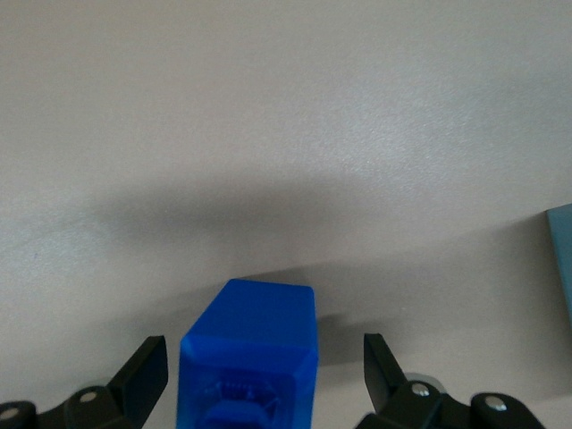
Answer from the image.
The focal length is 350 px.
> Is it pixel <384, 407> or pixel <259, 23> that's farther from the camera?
Pixel <259, 23>.
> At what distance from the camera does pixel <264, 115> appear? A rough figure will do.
7 in.
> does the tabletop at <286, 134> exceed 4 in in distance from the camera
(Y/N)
Y.
